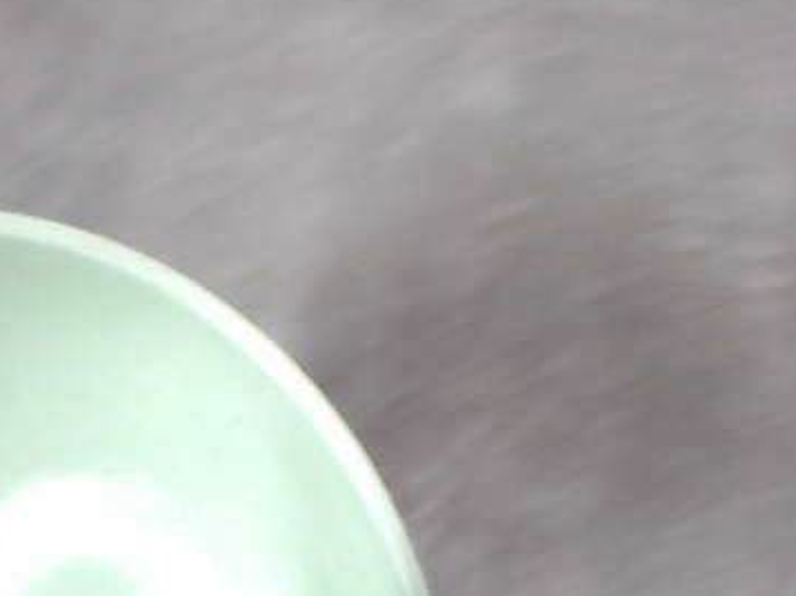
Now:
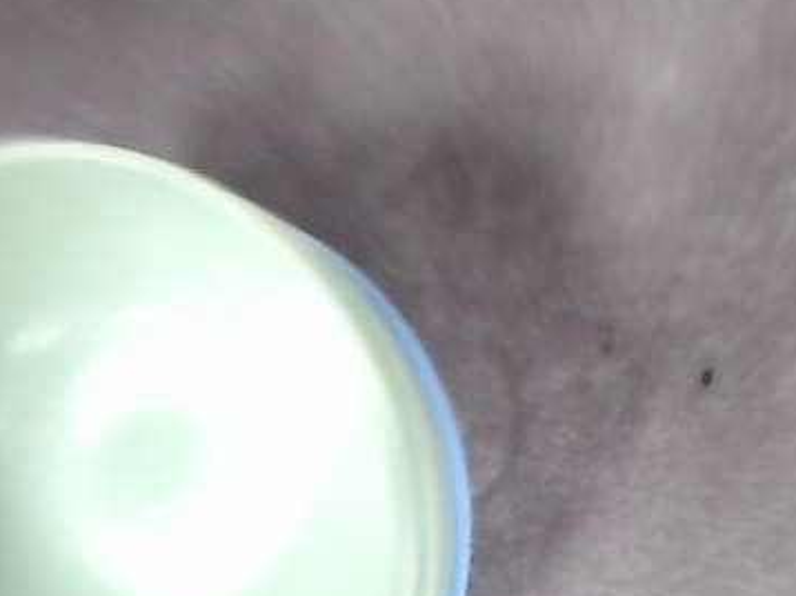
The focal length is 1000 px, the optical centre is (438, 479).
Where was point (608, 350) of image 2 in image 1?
out of view
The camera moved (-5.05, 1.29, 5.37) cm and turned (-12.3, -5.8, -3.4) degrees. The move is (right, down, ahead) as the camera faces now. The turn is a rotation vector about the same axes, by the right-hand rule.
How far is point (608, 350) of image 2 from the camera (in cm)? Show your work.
In image 1: out of view, so can't triangulate
Depth by eye ≈ 23.9 cm
